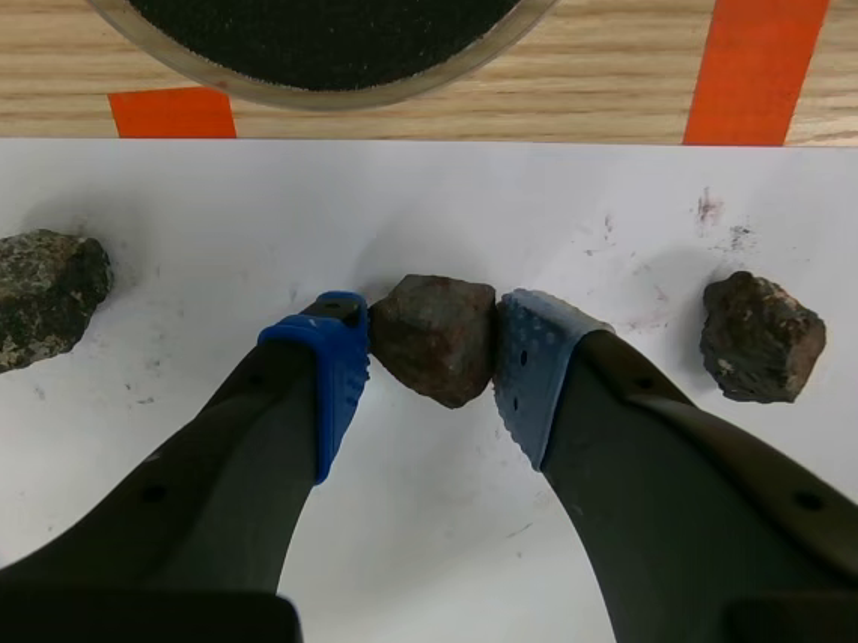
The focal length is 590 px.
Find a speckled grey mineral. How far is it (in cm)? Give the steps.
Location: (24, 300)
Opposite edges: (8, 236), (39, 360)
Apparent span = √((39 − 8)² + (360 − 236)²) = 128 px
True span ≈ 2.2 cm
Distance from the camera = focal length × true span / apparent span = 590 × 2.2 / 128 = 10.1 cm
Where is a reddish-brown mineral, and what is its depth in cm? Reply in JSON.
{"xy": [438, 344], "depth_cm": 12.2}
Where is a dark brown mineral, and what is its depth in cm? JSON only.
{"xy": [759, 338], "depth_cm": 10.9}
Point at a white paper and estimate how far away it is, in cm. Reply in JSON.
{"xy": [393, 550], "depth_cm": 15.4}
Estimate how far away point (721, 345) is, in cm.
11.8
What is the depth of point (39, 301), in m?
0.095
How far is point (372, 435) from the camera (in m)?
0.136
